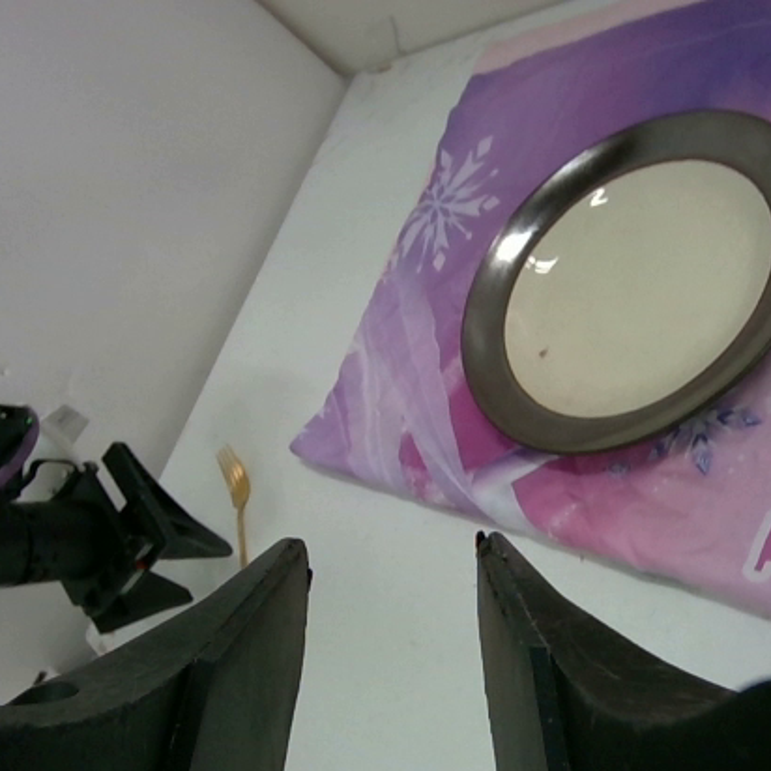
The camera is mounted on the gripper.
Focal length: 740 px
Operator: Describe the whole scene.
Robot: A white surface holds a purple and pink cloth with snowflake designs, and a round cream plate with a wide dark metallic rim rests on it. A gold fork lies on the bare surface to the left. Dark gripper fingers show at the bottom, and another black gripper reaches in from the left.
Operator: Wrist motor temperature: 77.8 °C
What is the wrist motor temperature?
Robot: 77.8 °C
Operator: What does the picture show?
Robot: A robot's wrist view of a dark-rimmed cream plate on a purple and pink snowflake cloth, with a gold fork and a second gripper to the left.
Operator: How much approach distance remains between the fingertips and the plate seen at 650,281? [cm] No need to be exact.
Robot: 27
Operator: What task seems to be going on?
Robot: Setting a table, probably placing the fork
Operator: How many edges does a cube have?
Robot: 12 edges
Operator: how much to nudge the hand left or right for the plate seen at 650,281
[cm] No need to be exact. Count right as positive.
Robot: 14
